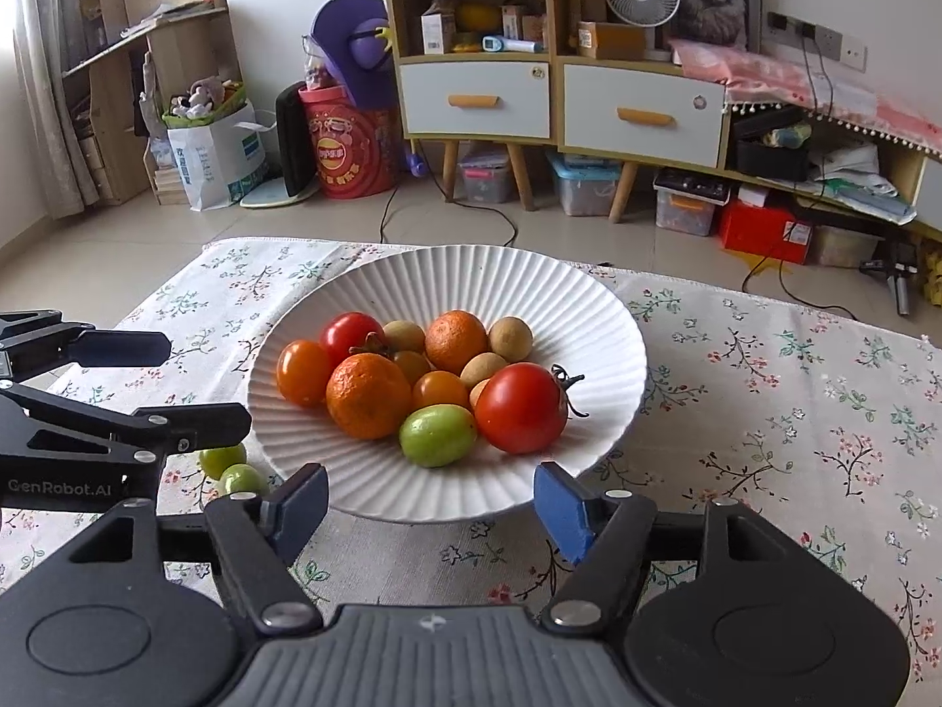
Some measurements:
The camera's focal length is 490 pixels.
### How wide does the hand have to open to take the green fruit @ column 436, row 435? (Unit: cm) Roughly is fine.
roughly 3 centimeters

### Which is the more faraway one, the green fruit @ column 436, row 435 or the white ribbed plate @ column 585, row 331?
The white ribbed plate is further away.

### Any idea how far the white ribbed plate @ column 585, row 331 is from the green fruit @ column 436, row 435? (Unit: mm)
Roughly 113 millimeters.

